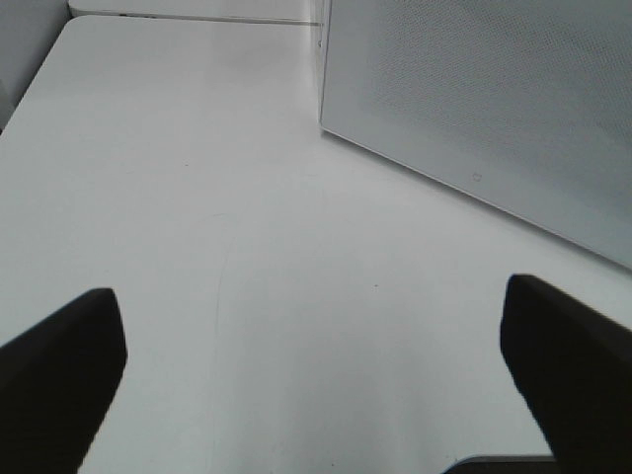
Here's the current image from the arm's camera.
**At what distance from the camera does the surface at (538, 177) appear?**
It's about 424 millimeters away.

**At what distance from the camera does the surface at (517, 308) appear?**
It's about 114 millimeters away.

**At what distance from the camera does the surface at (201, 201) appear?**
It's about 473 millimeters away.

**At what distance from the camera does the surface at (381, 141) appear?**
It's about 485 millimeters away.

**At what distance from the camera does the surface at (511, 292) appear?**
It's about 118 millimeters away.

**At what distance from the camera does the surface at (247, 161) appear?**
It's about 514 millimeters away.

